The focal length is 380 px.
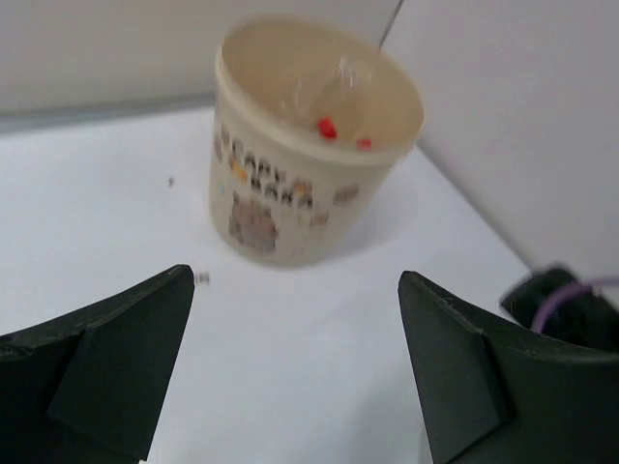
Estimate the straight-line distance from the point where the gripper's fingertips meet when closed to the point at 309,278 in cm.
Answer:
39.5

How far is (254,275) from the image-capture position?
1.694ft

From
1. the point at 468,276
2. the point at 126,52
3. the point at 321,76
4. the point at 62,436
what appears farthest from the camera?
the point at 468,276

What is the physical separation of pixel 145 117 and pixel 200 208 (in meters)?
0.203

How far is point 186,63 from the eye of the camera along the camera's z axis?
64.3 cm

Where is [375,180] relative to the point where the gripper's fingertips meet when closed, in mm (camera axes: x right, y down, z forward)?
(78, -76, 262)

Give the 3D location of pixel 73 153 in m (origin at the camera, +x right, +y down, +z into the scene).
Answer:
(-0.335, -0.117, 0.536)

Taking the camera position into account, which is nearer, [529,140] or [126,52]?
[126,52]

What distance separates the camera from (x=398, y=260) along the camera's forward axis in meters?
0.616

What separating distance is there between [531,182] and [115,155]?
0.697 metres

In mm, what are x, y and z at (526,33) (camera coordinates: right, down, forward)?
(359, -335, 622)

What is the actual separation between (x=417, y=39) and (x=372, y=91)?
1.281 feet

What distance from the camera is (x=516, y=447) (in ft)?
0.229

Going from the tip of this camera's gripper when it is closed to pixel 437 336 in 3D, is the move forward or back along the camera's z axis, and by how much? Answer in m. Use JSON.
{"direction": "back", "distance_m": 0.044}

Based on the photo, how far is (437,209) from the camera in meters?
0.721

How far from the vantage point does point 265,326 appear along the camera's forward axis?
0.480m

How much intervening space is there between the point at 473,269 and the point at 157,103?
0.616 metres

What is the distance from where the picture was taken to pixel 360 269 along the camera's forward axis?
58.0 cm

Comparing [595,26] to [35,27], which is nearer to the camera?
[35,27]

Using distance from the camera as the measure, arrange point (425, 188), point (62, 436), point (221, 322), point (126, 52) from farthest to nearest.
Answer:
point (425, 188), point (126, 52), point (221, 322), point (62, 436)

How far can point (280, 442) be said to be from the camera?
16.12 inches

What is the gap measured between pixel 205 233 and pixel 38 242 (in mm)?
197

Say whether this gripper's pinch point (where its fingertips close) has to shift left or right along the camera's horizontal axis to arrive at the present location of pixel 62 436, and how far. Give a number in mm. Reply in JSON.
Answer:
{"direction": "left", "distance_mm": 43}

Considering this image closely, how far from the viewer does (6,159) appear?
49.7cm

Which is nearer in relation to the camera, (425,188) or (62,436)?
(62,436)

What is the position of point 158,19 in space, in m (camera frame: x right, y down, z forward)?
(-0.226, -0.323, 0.562)

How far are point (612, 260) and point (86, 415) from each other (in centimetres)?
75.4
